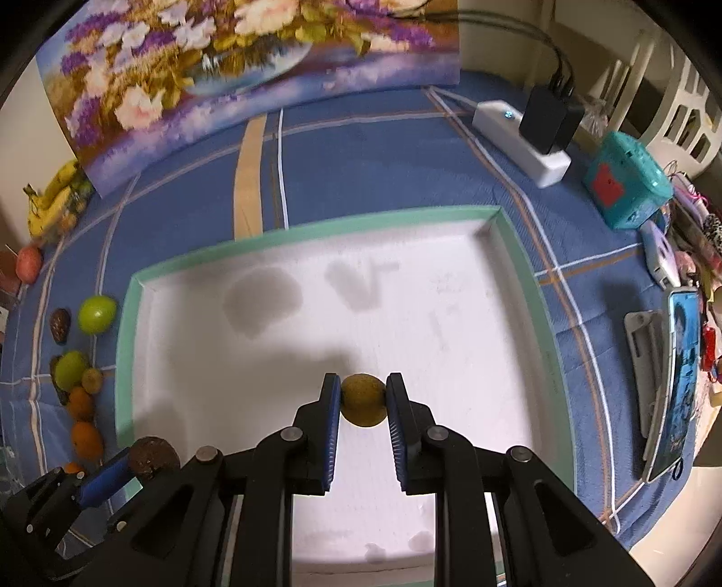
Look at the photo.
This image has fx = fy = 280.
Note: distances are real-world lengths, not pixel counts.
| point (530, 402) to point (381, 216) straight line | 0.154 m |
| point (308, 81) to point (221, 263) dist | 0.265 m |
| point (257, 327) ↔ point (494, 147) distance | 0.285 m |
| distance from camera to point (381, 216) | 0.168 m |
